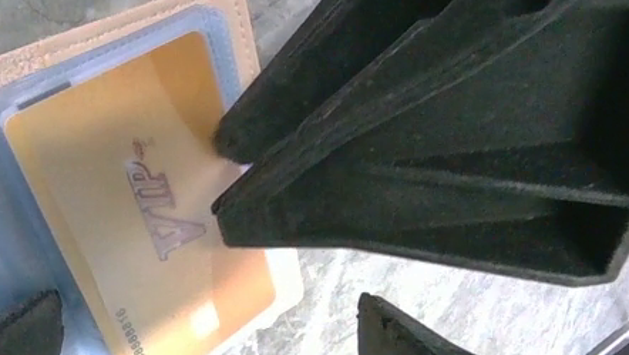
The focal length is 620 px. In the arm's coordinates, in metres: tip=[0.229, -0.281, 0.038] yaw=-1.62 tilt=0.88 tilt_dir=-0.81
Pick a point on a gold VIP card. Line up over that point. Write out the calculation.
Gold VIP card: at (127, 174)
Spot straight below the gripper: (162, 282)
Error right in the image: about -0.009 m
Error up in the image: about 0.030 m
Image right, in the arm's axes = (cos(yaw), sin(yaw)) = (cos(-1.62), sin(-1.62)) = (-0.049, -0.999)
Image up, in the arm's axes = (-sin(yaw), cos(yaw)) = (0.999, -0.049)
Move = error right * image right + error up * image up = -0.009 * (-0.049, -0.999) + 0.030 * (0.999, -0.049) = (0.030, 0.008) m
New position = tip + move = (0.229, -0.281) + (0.030, 0.008) = (0.259, -0.273) m
Length of the move = sqrt(0.030^2 + 0.008^2) = 0.031 m
Lined up before the move (within 0.02 m)? 0.031 >= 0.02, so no
